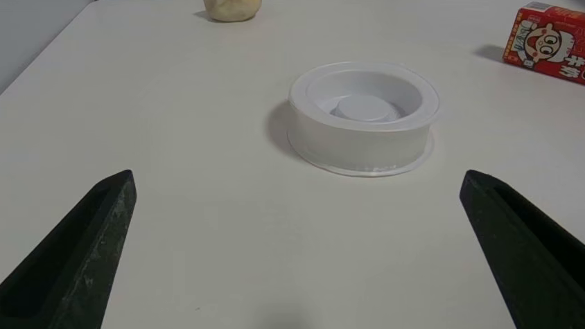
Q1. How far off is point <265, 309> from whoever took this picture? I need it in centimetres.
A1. About 22.2 centimetres

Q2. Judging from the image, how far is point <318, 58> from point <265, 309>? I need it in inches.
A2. About 11.3 inches

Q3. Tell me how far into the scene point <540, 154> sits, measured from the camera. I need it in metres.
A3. About 0.326 metres

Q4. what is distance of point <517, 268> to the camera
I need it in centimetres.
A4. About 9.8 centimetres

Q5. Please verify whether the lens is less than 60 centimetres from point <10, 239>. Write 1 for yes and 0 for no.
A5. 1

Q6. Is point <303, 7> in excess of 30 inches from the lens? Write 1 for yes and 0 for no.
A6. 0

